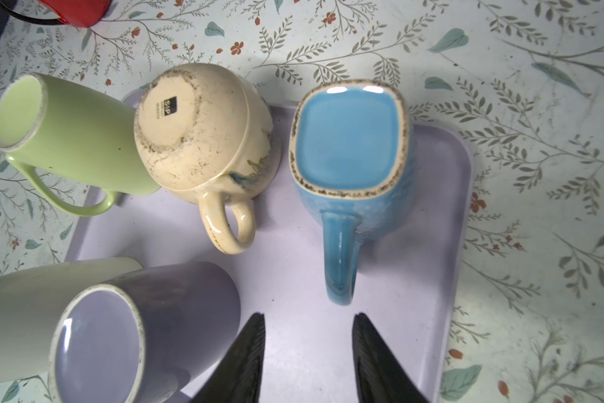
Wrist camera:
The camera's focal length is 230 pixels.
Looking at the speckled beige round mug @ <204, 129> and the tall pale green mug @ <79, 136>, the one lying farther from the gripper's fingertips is the tall pale green mug.
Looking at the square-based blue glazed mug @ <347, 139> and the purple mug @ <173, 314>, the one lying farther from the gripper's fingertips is the purple mug.
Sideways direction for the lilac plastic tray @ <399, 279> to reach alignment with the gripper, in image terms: left.
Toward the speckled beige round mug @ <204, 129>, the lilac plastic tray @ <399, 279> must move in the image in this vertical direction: up.
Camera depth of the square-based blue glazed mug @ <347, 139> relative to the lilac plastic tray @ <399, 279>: closer.
